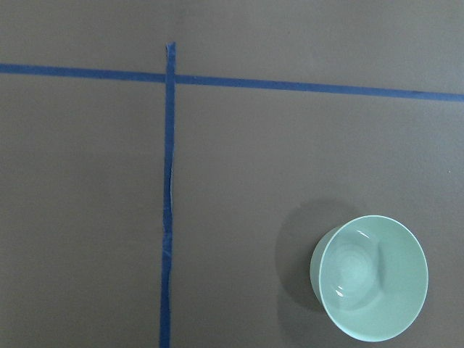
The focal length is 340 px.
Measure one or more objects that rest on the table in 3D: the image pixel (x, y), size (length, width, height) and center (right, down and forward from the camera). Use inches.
light green cup: [369, 273], [4.4, 4.4, 1.6], [5.3, 4.0, 13.5] in

